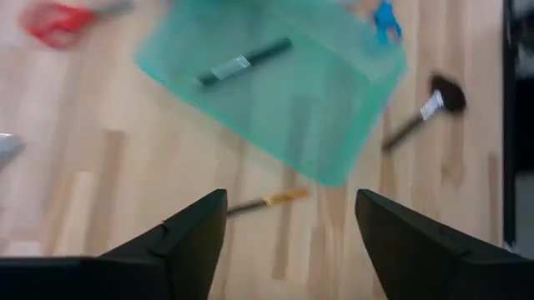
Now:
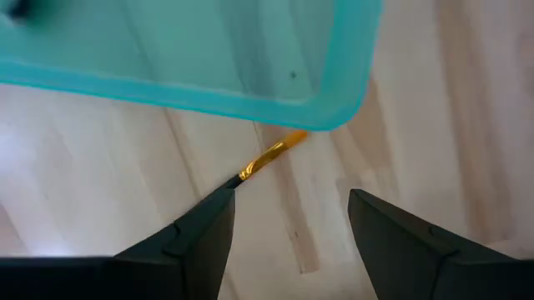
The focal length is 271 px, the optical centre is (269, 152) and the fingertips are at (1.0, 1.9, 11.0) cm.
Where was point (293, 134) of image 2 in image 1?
[299, 191]
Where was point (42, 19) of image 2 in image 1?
[217, 91]
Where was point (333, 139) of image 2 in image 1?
[318, 203]
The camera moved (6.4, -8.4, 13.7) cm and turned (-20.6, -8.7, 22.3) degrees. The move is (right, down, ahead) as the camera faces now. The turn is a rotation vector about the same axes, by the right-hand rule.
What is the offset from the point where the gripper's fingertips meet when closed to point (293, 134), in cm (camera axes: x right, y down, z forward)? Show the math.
In image 1: (299, 191)
Lens distortion: small
With the camera's turn undone = (299, 191) rotated by (20.6, 8.7, -22.3) degrees = (336, 71)
Shift in y = 71 − 134 = -63 px
Pixels from centre = 71 − 152 = -81 px
Depth = (focal length × move down − pixels from centre × move ahead) ÷ shift = (271 × (-8.4) − (-81) × 13.7) ÷ (-63) = (-2276.4 − (-1109.7)) ÷ (-63) = -1166.7 ÷ (-63) = 18.5 cm
Right of the camera = (x − centre x) × depth ÷ focal length = (293 − 269) × 18.5 ÷ 271 = 1.6 cm
Down from the camera = (y − centre y) × depth ÷ focal length = (134 − 152) × 18.5 ÷ 271 = -1.2 cm
Offset = (right, down, depth) − fingertips = (1.6, -1.2, 18.5) − (1.0, 1.9, 11.0) = (0.6, -3.1, 7.5) cm
Would closing now pinch that exact spot? no
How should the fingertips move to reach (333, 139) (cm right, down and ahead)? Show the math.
In image 1: (318, 203)
Lens distortion: small
With the camera's turn undone = (318, 203) rotated by (20.6, 8.7, -22.3) degrees = (360, 75)
Shift in y = 75 − 139 = -64 px
Pixels from centre = 75 − 152 = -77 px
Depth = (focal length × move down − pixels from centre × move ahead) ÷ shift = (271 × (-8.4) − (-77) × 13.7) ÷ (-64) = (-2276.4 − (-1054.9)) ÷ (-64) = -1221.5 ÷ (-64) = 19.1 cm
Right of the camera = (x − centre x) × depth ÷ focal length = (333 − 269) × 19.1 ÷ 271 = 4.5 cm
Down from the camera = (y − centre y) × depth ÷ focal length = (139 − 152) × 19.1 ÷ 271 = -0.9 cm
Offset = (right, down, depth) − fingertips = (4.5, -0.9, 19.1) − (1.0, 1.9, 11.0) = (3.5, -2.8, 8.1) cm
Would closing now pinch that exact spot? no
